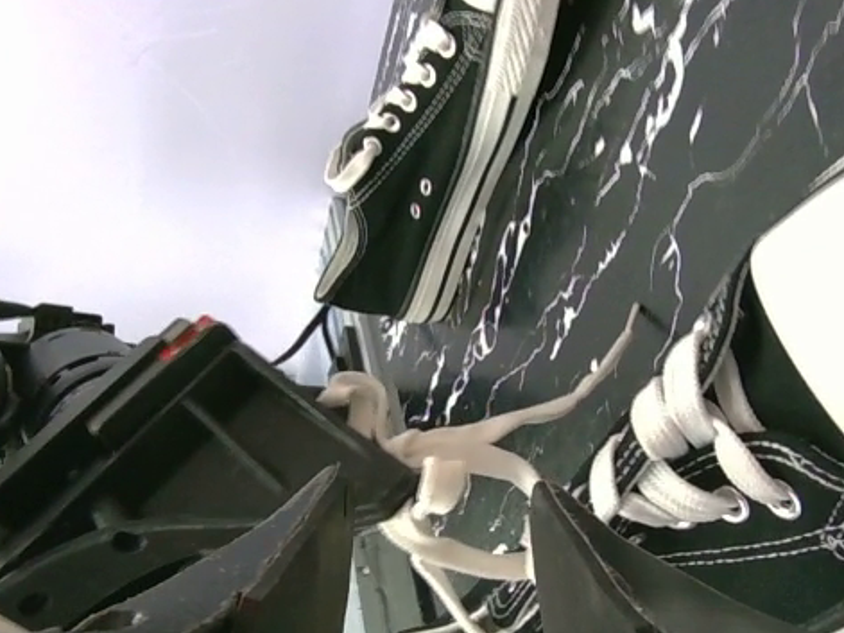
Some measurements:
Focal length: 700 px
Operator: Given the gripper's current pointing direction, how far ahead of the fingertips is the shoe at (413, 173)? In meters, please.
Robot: 0.254 m
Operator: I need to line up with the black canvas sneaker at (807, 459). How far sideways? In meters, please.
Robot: right: 0.073 m
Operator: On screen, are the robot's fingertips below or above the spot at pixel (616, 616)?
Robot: above
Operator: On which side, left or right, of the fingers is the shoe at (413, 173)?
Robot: left
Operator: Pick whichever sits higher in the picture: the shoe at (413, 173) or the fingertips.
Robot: the shoe at (413, 173)
